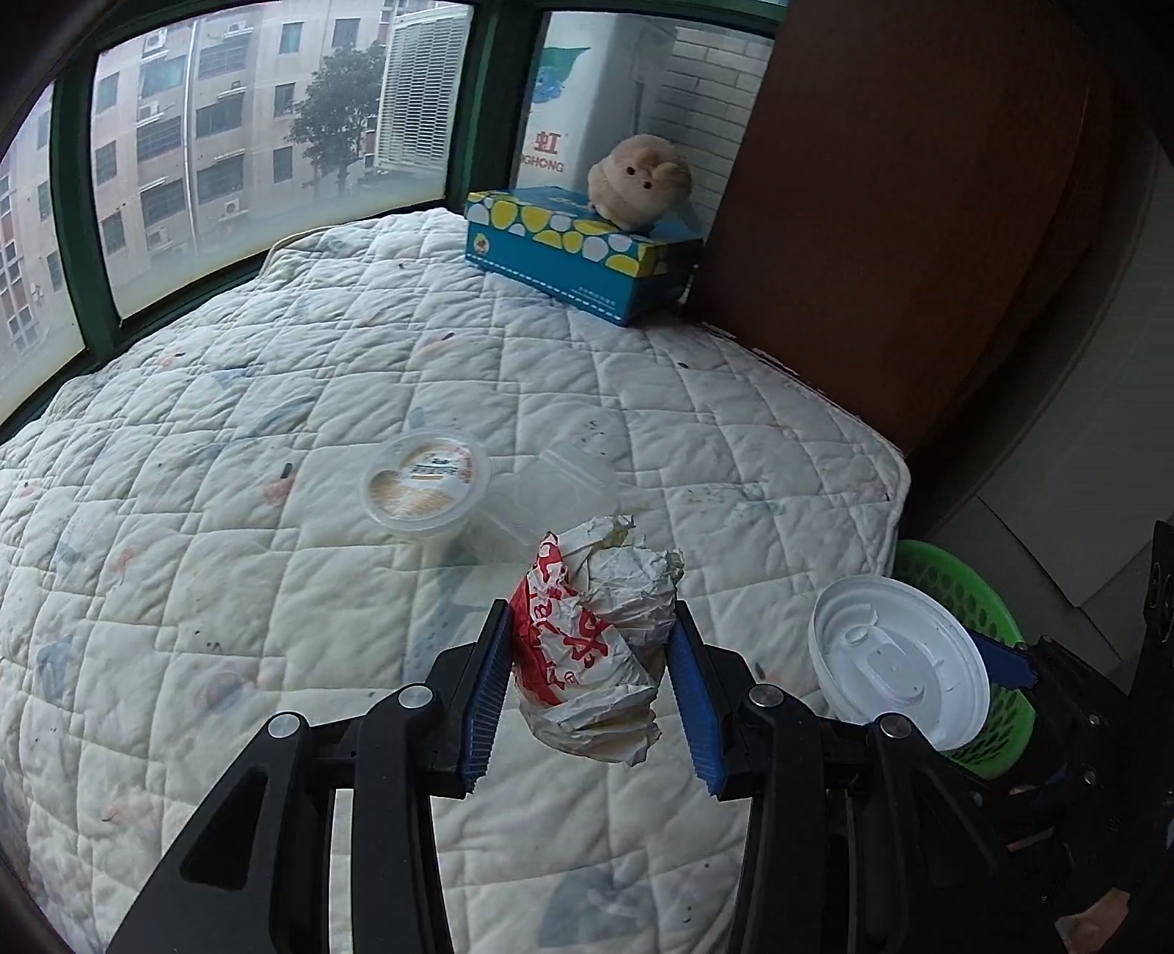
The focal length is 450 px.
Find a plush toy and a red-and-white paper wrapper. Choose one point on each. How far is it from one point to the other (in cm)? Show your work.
Plush toy: at (642, 180), depth ≈ 31.1 cm
Red-and-white paper wrapper: at (588, 684), depth ≈ 9.8 cm
Offset in the image plane ≈ 31.5 cm
Depth offset = 31.1 - 9.8 = 21.3 cm
Straight-line distance = √(offset in the image plane² + depth offset²) = √(31.5² + 21.3²) = 38.0 cm
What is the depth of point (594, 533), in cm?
11.3
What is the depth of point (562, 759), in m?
0.172
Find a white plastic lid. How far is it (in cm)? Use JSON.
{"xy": [422, 481], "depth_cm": 21.9}
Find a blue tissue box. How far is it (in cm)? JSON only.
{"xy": [540, 236], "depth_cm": 38.4}
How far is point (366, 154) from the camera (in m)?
0.454
